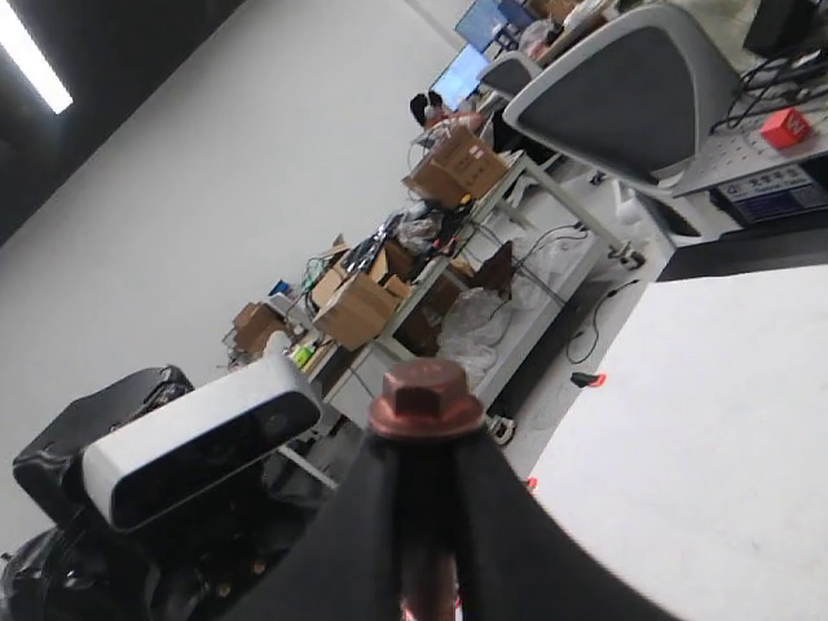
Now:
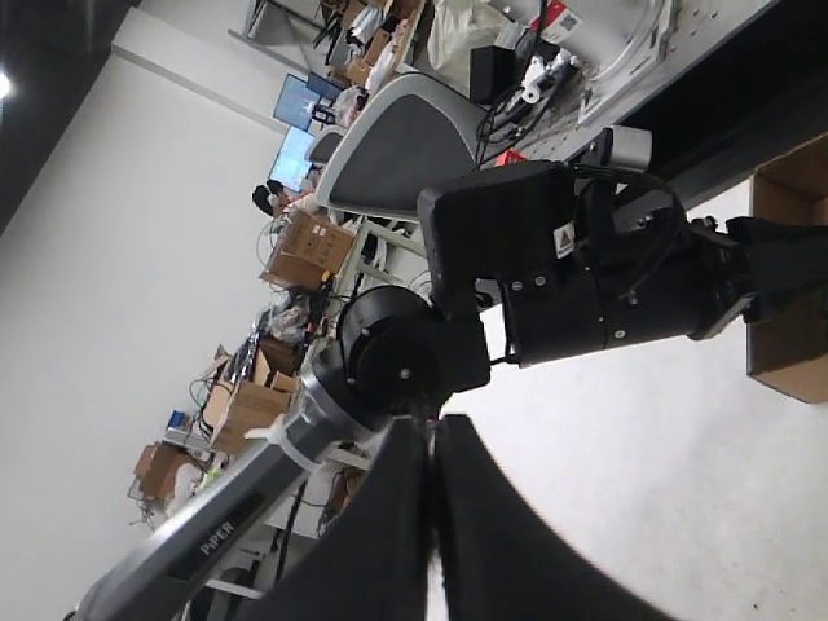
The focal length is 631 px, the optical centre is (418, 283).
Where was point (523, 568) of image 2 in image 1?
on the gripper
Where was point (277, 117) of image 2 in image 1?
[458, 30]
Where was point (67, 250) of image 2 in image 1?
[232, 101]
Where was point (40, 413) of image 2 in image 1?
[169, 242]
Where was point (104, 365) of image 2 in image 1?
[234, 218]
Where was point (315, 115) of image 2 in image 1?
[498, 38]
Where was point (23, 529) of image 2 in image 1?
[127, 338]
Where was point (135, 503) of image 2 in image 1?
[225, 350]
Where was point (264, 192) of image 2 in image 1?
[423, 101]
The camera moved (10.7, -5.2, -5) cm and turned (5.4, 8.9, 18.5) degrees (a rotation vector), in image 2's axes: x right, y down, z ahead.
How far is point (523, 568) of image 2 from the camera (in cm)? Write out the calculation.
Match in image 1: it moves with the camera, so can't triangulate
Depth: about 7.4 cm
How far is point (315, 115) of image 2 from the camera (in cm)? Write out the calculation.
Match in image 1: (498, 38)
Lens distortion: small
Without the rotation = (498, 38) rotated by (-5.4, -8.9, -18.5) degrees = (330, 106)
Parallax in x = 330 - 315 = 15 px
Pixels from centre = 330 - 418 = -88 px
Depth = (focal length * move right - pixels from centre * move ahead) / parallax = (631 * 10.7 - (-88) * (-5)) / 15 = (6751.7 - 440) / 15 = 6311.7 / 15 = 420.8 cm
